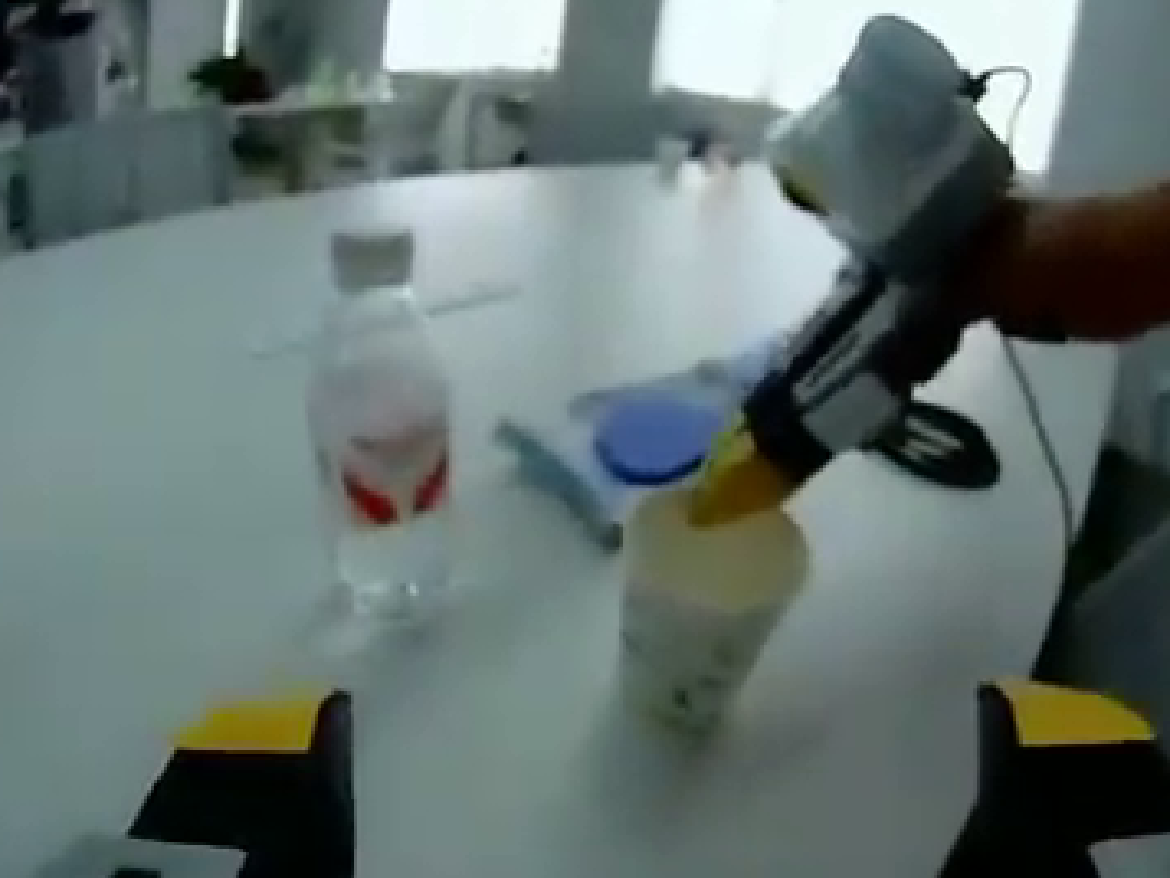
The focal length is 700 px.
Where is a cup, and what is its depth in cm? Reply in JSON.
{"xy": [706, 614], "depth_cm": 22.5}
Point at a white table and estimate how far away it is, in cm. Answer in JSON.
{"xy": [93, 512], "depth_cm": 31.3}
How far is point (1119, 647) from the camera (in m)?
0.30
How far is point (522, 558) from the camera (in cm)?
35.4
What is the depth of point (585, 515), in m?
0.39
